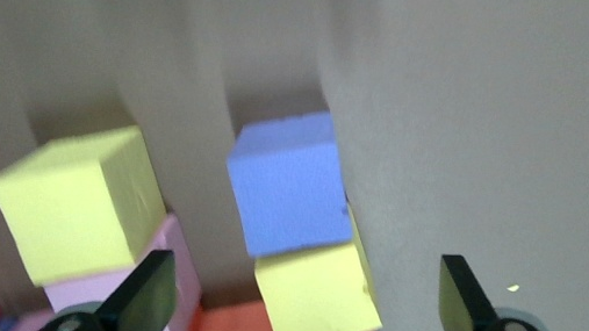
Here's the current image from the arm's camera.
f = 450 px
**Question:** How far forward of the tool tip is the dimpled yellow block @ (81, 206), along the tool axis? Answer in a sentence.
**Answer:** The dimpled yellow block @ (81, 206) is 7.5 centimeters ahead.

**Question:** How far are the tips of the gripper jaws from the purple block @ (282, 160)? Tell me briefly.
**Answer:** Around 7.8 centimeters to the purple block @ (282, 160).

**Question:** Before approaching the dimpled yellow block @ (81, 206), how far must I move horizontally and vertically to be lined up? Answer in a sentence.
**Answer:** Go 12.6 centimeters left and 0.3 centimeters up.

**Question:** Tell me which way, left or right, the TCP should go for the pink block @ (92, 288). Tell me briefly.
**Answer:** Hmm, left.

